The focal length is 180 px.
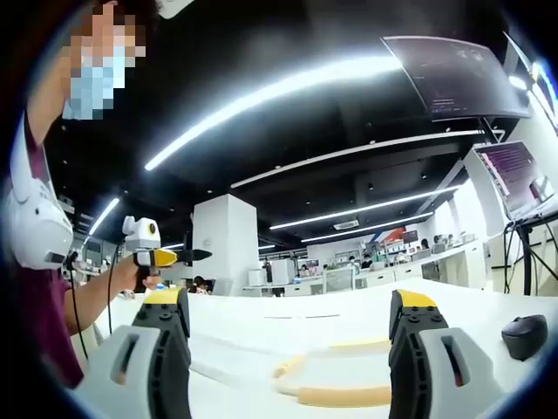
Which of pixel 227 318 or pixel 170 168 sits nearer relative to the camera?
pixel 227 318

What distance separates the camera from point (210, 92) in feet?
5.349

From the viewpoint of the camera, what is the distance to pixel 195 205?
149.27 inches

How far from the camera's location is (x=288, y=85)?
1513 mm

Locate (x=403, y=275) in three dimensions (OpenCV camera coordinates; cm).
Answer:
(146.8, 80.7, 197.0)

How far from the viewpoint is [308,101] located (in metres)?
2.005

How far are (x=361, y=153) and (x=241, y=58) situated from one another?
7.974ft

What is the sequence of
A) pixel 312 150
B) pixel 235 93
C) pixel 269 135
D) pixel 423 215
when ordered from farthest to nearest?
pixel 423 215 → pixel 312 150 → pixel 269 135 → pixel 235 93

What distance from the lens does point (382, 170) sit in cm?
340.1

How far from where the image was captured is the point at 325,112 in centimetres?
216.6

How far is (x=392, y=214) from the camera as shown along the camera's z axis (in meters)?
5.214

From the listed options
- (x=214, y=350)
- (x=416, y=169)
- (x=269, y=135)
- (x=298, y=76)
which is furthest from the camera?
(x=416, y=169)

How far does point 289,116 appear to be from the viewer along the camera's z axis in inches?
86.54

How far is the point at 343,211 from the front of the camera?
485.9 centimetres

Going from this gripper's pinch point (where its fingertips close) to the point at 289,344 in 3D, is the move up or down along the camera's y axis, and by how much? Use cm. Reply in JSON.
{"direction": "down", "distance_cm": 23.6}

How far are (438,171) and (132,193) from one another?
7.301 metres

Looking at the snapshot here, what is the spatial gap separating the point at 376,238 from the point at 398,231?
829mm

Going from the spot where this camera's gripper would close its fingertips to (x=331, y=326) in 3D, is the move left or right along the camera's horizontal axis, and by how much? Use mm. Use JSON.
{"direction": "right", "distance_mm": 105}

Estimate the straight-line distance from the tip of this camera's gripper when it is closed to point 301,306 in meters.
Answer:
0.769

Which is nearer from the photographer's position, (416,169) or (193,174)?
(193,174)

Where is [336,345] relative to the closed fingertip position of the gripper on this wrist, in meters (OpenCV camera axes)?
(0.073, 0.187, 0.140)

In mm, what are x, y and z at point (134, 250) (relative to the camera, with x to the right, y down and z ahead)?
(-297, 71, 254)

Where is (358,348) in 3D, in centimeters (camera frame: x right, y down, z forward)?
(12.1, 24.0, 24.4)

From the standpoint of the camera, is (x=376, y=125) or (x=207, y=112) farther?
(x=376, y=125)

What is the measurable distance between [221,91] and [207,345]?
2.235 metres

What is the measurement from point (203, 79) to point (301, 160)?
6.549 feet

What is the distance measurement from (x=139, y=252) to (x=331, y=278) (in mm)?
2255
